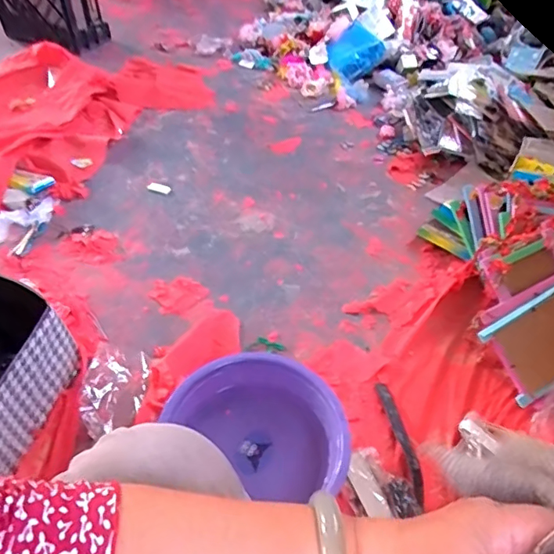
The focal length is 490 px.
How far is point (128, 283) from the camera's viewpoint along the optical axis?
1.141m

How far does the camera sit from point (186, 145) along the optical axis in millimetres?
1475

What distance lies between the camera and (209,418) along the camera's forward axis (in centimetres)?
84.3

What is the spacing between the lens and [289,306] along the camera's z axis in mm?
1086

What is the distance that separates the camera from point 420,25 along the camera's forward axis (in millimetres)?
1880

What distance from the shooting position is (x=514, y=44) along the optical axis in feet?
5.662

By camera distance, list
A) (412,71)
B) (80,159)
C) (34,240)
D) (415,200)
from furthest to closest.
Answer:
(412,71) → (80,159) → (415,200) → (34,240)

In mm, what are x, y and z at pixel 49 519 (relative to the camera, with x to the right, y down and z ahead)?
(-119, 127, 259)

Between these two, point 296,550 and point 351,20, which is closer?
point 296,550

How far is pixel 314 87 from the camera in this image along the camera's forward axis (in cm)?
165.2

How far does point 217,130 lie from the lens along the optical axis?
1544 mm

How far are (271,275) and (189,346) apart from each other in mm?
288

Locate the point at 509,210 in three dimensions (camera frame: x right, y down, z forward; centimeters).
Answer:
(49.9, -14.4, 106.2)

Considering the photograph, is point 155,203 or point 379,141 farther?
point 379,141

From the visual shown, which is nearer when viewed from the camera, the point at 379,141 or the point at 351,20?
the point at 379,141

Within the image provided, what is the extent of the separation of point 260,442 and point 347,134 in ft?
3.323

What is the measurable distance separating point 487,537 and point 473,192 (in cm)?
100.4

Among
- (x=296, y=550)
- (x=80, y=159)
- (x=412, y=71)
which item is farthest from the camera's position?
(x=412, y=71)

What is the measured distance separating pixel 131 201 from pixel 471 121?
0.964m

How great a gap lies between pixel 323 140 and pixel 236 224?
43.6 centimetres

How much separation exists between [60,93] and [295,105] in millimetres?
777

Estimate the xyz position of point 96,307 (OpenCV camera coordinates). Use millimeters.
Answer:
(-398, 66, 1090)

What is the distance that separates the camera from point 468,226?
1.118 metres
